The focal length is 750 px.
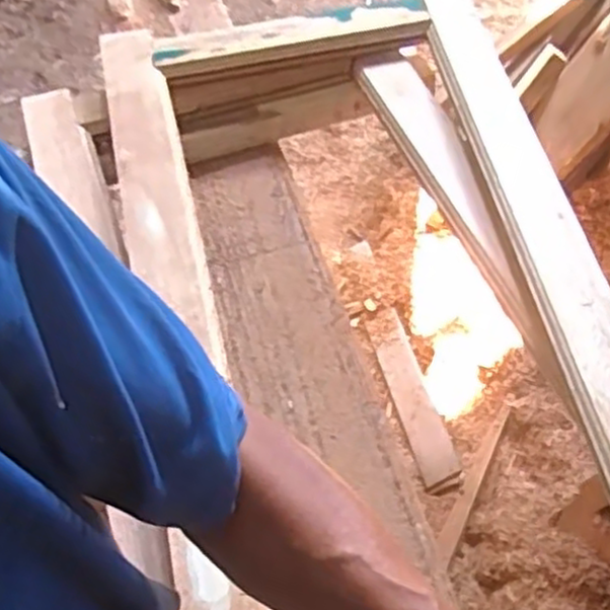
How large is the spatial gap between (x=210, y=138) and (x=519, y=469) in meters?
0.695

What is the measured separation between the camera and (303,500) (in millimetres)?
400

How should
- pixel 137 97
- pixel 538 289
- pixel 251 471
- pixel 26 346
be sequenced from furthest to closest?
pixel 137 97
pixel 538 289
pixel 251 471
pixel 26 346

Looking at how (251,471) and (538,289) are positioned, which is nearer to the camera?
(251,471)

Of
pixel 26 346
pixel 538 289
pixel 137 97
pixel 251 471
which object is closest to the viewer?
pixel 26 346

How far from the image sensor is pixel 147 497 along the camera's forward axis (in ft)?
1.283

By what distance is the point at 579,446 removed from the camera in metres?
1.130

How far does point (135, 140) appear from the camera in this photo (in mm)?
910

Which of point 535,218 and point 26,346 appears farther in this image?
point 535,218

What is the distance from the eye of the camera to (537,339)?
68.8 cm

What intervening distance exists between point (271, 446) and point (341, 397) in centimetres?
35.6

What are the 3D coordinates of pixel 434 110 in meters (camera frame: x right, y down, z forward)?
(0.160, -0.232, 0.932)

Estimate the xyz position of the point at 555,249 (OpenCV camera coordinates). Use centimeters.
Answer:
(25.1, -5.5, 73.5)

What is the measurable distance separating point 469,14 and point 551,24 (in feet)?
1.975

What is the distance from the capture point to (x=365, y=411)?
760 mm

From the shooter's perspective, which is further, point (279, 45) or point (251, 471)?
point (279, 45)

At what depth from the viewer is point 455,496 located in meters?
1.203

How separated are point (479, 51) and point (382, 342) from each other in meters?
0.643

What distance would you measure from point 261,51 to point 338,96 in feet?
0.359

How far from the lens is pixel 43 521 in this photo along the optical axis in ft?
1.023

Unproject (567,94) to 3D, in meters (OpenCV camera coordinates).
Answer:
(0.499, -0.394, 1.419)

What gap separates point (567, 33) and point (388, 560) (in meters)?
1.360

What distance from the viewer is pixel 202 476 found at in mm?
385
